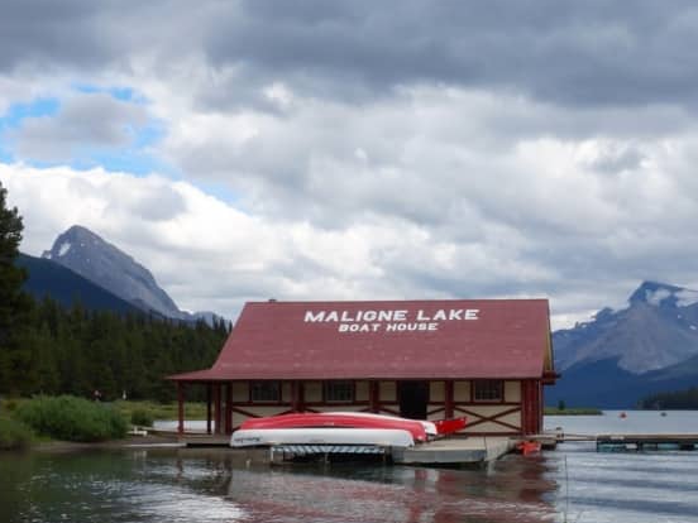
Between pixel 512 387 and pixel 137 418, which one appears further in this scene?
pixel 137 418

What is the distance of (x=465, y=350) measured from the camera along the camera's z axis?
45.9 meters

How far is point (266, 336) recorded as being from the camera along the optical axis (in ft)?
159

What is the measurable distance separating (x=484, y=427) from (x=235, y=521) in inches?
986

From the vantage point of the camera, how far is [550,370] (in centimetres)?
5107

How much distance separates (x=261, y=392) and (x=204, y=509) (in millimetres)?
22681

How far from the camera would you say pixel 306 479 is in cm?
3138

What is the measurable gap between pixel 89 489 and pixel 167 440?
2006cm

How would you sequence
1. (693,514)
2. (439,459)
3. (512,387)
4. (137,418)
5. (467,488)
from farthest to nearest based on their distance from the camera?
(137,418), (512,387), (439,459), (467,488), (693,514)

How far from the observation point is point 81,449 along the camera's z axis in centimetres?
4337

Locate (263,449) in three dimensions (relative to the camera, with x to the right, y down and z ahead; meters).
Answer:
(-3.11, 6.92, 41.13)

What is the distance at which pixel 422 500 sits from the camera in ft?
81.9

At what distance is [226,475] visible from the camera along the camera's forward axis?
31778 millimetres

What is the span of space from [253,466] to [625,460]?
16121mm

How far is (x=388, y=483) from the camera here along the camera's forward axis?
29.9 meters

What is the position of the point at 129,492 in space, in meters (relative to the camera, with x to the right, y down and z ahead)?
(-5.19, 5.51, 26.75)

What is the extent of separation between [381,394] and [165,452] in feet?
29.0

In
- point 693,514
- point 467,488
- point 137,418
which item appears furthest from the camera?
point 137,418

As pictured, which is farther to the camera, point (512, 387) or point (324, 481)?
point (512, 387)

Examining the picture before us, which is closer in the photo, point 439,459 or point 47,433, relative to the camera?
point 439,459

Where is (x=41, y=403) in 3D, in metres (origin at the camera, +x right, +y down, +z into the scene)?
(-12.52, 5.85, 46.37)

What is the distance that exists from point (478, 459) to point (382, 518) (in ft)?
46.8

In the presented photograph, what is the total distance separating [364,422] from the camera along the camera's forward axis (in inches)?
1491
